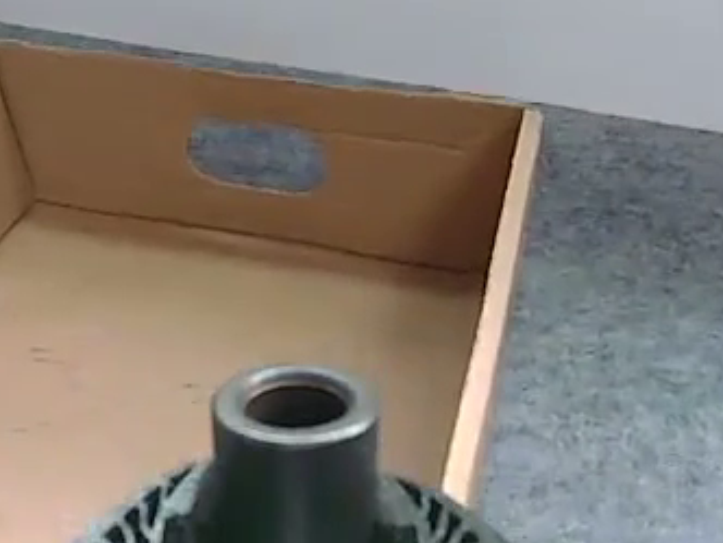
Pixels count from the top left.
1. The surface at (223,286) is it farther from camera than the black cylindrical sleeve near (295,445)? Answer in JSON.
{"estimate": true}
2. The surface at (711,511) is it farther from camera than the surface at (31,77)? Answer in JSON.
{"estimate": false}
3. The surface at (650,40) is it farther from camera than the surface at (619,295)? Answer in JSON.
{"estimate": true}
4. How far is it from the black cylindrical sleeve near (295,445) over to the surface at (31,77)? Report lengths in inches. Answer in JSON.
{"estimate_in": 10.7}
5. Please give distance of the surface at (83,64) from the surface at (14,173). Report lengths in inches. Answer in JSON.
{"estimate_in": 1.9}
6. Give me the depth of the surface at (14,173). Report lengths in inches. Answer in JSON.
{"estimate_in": 13.9}
